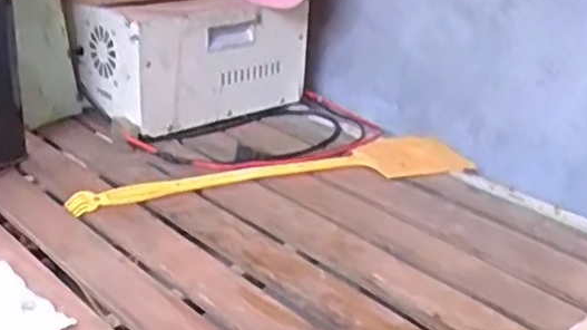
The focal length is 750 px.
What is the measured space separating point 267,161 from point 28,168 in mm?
311

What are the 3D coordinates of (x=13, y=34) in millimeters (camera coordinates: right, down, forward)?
(-352, -165, 921)

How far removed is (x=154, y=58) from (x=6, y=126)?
215mm

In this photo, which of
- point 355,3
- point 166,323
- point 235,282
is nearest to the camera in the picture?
point 166,323

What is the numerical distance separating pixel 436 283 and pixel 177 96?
454 millimetres

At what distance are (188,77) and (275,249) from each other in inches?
13.19

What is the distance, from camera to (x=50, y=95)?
1.082 m

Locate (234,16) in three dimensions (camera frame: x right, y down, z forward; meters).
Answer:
(-0.083, -0.208, 1.045)

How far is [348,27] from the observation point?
3.859 ft

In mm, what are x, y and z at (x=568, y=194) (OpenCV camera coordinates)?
(348, 38, 985)

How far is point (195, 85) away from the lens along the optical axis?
103.3 centimetres

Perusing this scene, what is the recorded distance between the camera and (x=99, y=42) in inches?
41.10

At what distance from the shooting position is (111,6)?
1.016m

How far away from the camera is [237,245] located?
2.619 feet

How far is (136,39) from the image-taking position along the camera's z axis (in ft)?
3.169

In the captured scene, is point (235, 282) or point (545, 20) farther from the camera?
point (545, 20)

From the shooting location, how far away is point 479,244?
825mm

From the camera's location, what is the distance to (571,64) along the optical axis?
957 millimetres

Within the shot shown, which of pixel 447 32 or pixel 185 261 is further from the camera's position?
pixel 447 32

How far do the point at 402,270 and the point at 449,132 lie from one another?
1.259 feet

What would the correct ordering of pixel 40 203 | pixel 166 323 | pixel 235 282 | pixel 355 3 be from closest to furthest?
1. pixel 166 323
2. pixel 235 282
3. pixel 40 203
4. pixel 355 3

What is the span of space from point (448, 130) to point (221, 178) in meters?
0.377

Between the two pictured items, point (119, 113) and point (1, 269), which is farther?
point (119, 113)
